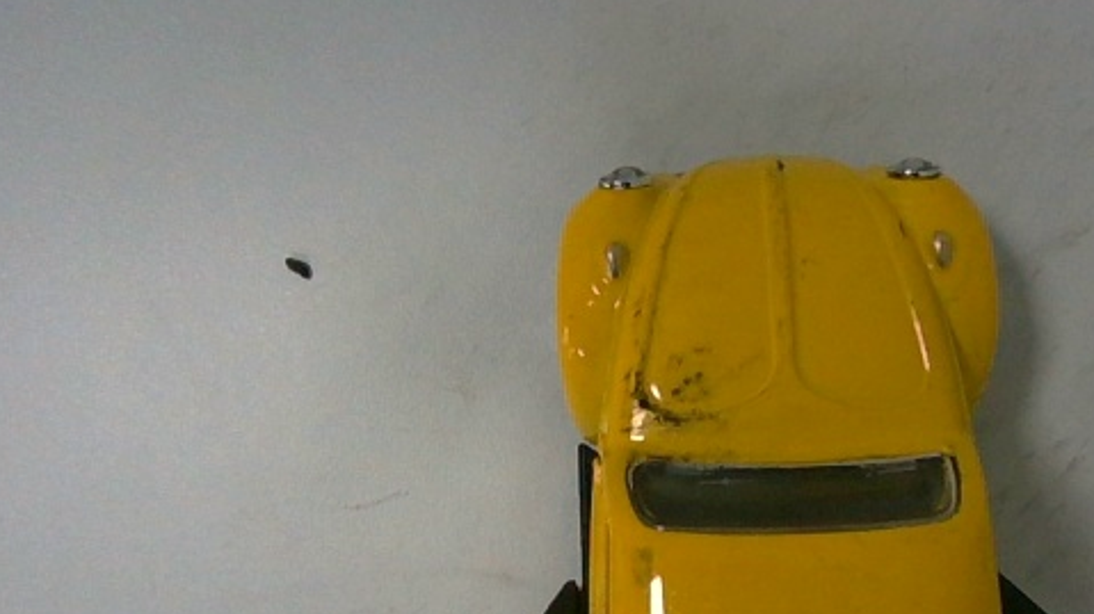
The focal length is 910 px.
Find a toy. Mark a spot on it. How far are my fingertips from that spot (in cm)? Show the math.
Where the fingertips would meet: pixel (739, 605), depth ≈ 10.0 cm
Toy: pixel (782, 320), depth ≈ 8.9 cm
Ahead = object depth − fingertip depth = 8.9 − 10.0 = -1.1 cm
Right of the fingertips ≈ 0.3 cm
Down from the fingertips ≈ -3.0 cm
Straight-line distance = √(ahead² + right² + down²) = √((-1.1)² + 0.3² + (-3.0)²) = 3.2 cm
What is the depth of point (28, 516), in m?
0.118
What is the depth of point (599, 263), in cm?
9.5
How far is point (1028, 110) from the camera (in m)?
0.115
